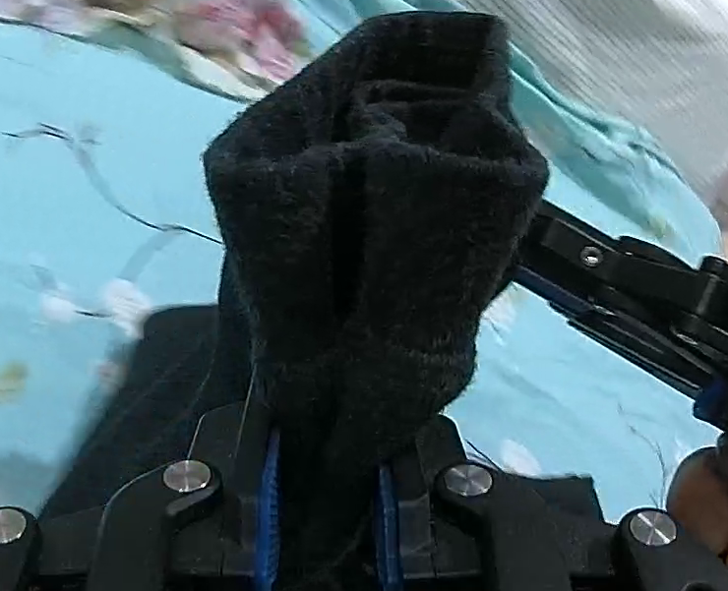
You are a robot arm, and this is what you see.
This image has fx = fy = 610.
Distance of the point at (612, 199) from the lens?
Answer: Relative to the camera, the point at (612, 199) sits at a depth of 73.4 cm.
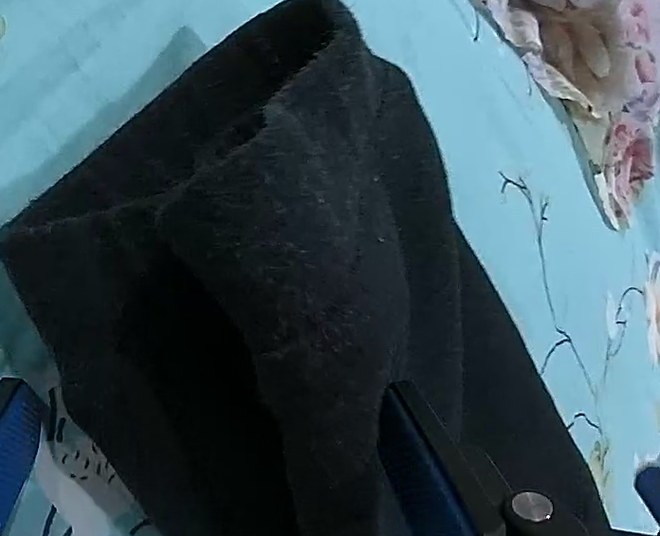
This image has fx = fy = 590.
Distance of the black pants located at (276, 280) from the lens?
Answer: Relative to the camera, the black pants located at (276, 280) sits at a depth of 9.7 cm.
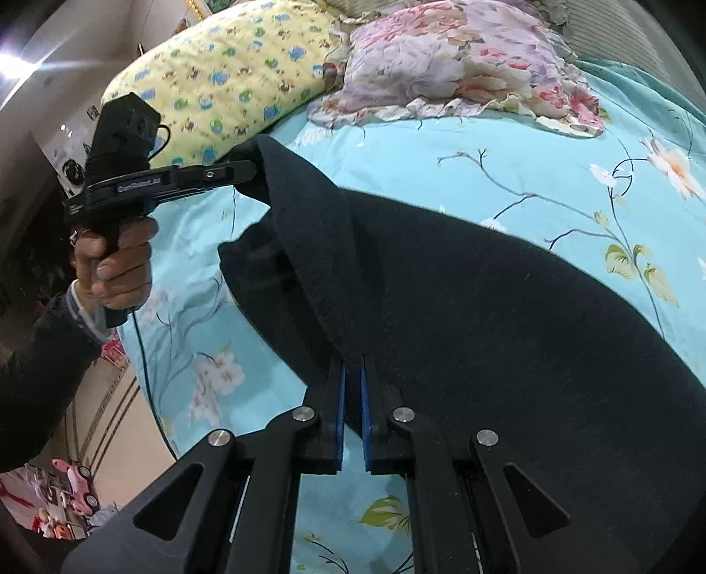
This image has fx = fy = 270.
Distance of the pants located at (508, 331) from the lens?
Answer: Relative to the camera, the pants located at (508, 331) sits at a depth of 12.6 cm.
